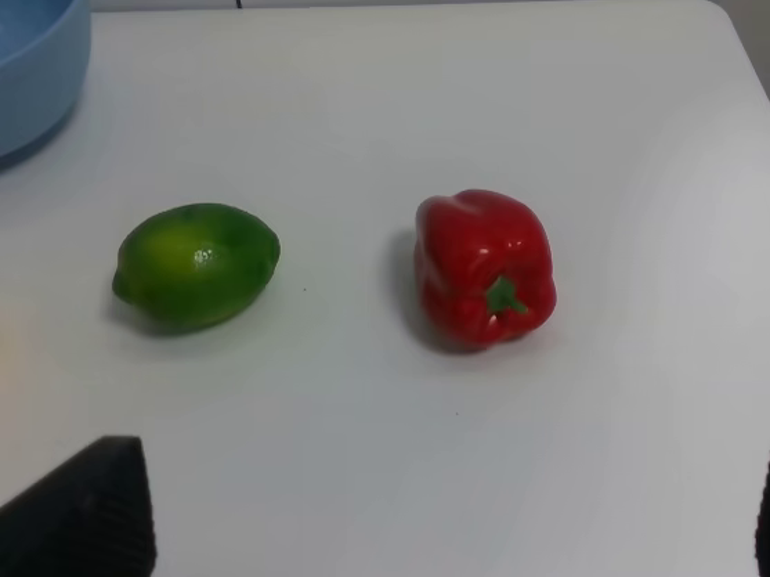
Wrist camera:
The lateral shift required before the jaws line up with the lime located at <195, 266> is 13 cm left.
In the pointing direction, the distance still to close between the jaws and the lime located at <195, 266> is 29 cm.
